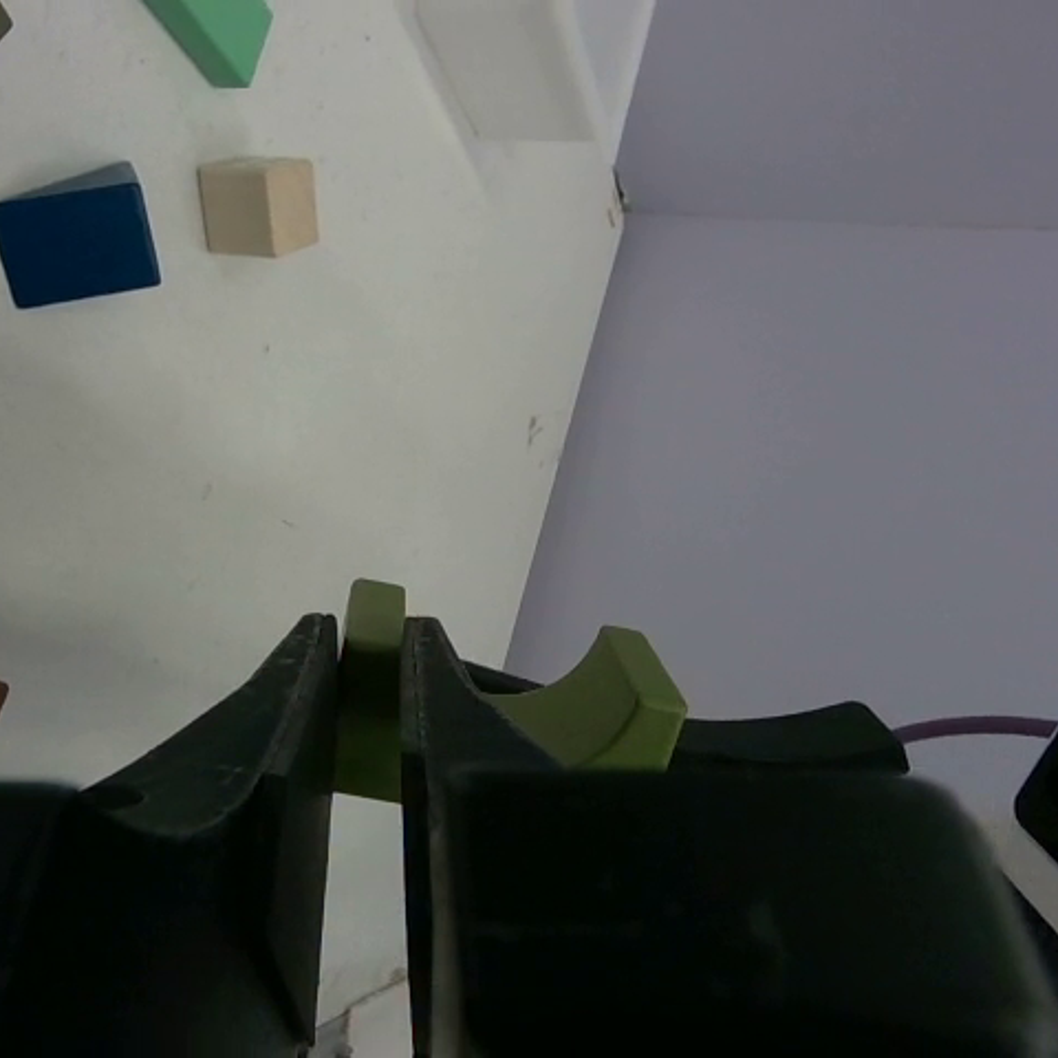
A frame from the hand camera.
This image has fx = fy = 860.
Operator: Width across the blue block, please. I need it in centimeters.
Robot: 4.0 cm
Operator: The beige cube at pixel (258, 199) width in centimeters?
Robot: 4.0 cm
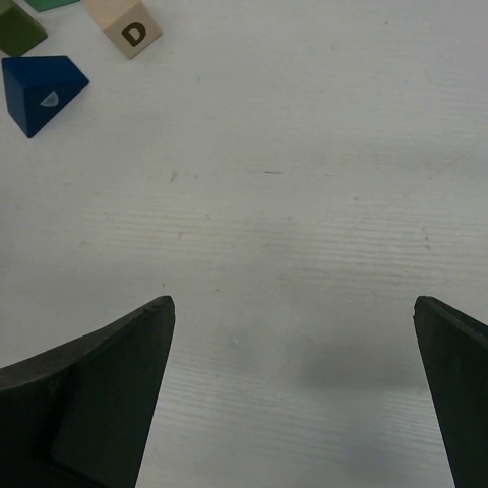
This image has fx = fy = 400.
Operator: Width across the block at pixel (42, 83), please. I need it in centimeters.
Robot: 5.0 cm
